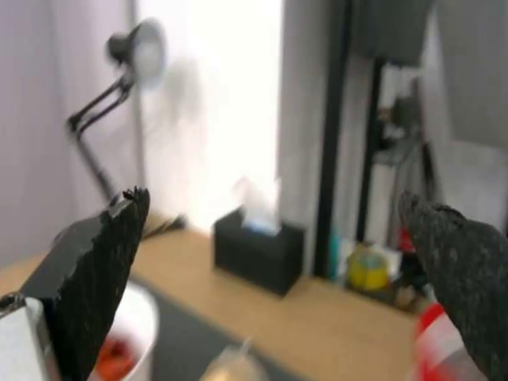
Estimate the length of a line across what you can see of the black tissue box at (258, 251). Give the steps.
Actual size ≈ 21.5 cm
Edge pixels: (213, 238), (301, 265)
Size in pixels = √((301 − 213)² + (265 − 238)²) = 92 px
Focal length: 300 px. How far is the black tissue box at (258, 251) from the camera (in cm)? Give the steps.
Depth = focal length × actual size ÷ size in pixels = 300 × 21.5 ÷ 92 = 70.1 cm
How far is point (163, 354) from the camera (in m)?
0.523
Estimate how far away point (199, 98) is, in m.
0.851
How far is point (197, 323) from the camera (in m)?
0.590
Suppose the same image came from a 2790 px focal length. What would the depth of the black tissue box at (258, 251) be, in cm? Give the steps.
Depth = focal length × actual size ÷ size in pixels = 2790 × 21.5 ÷ 92 = 652.0 cm
